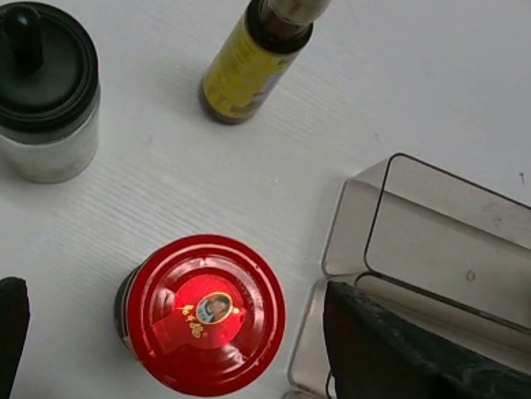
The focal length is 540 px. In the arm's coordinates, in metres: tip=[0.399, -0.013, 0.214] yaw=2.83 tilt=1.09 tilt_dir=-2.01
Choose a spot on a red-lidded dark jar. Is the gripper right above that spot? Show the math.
Red-lidded dark jar: pixel (203, 315)
Where the gripper would land: (142, 303)
Error right in the image ≈ 0.025 m
Error up in the image ≈ -0.005 m
Image right, in the arm's axes = (cos(yaw), sin(yaw)) = (cos(2.83), sin(2.83)) = (-0.952, 0.307)
Image up, in the arm's axes = (-sin(yaw), cos(yaw)) = (-0.307, -0.952)
Move = error right × image right + error up × image up = 0.025 × (-0.952, 0.307) + (-0.005) × (-0.307, -0.952) = (-0.022, 0.012) m
Goal = tip + move = (0.399, -0.013) + (-0.022, 0.012) = (0.377, -0.001) m
Distance to move = √((-0.022)² + 0.012²) = 0.025 m
Lined up (within 0.02 m)? 0.025 ≥ 0.02, so no
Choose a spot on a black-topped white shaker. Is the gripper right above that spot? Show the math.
Black-topped white shaker: pixel (30, 90)
Where the gripper would land: (142, 303)
Error right in the image ≈ -0.050 m
Error up in the image ≈ 0.095 m
Image right, in the arm's axes = (cos(yaw), sin(yaw)) = (cos(2.83), sin(2.83)) = (-0.952, 0.307)
Image up, in the arm's axes = (-sin(yaw), cos(yaw)) = (-0.307, -0.952)
Move = error right × image right + error up × image up = -0.050 × (-0.952, 0.307) + 0.095 × (-0.307, -0.952) = (0.018, -0.106) m
Goal = tip + move = (0.399, -0.013) + (0.018, -0.106) = (0.417, -0.119) m
Distance to move = √(0.018² + (-0.106)²) = 0.108 m
Lined up (within 0.02 m)? 0.108 ≥ 0.02, so no
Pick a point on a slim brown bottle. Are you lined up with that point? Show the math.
Slim brown bottle: pixel (268, 42)
Where the gripper would land: (142, 303)
Error right in the image ≈ 0.064 m
Error up in the image ≈ 0.132 m
Image right, in the arm's axes = (cos(yaw), sin(yaw)) = (cos(2.83), sin(2.83)) = (-0.952, 0.307)
Image up, in the arm's axes = (-sin(yaw), cos(yaw)) = (-0.307, -0.952)
Move = error right × image right + error up × image up = 0.064 × (-0.952, 0.307) + 0.132 × (-0.307, -0.952) = (-0.101, -0.106) m
Goal = tip + move = (0.399, -0.013) + (-0.101, -0.106) = (0.298, -0.119) m
Distance to move = √((-0.101)² + (-0.106)²) = 0.146 m
Lined up (within 0.02 m)? 0.146 ≥ 0.02, so no
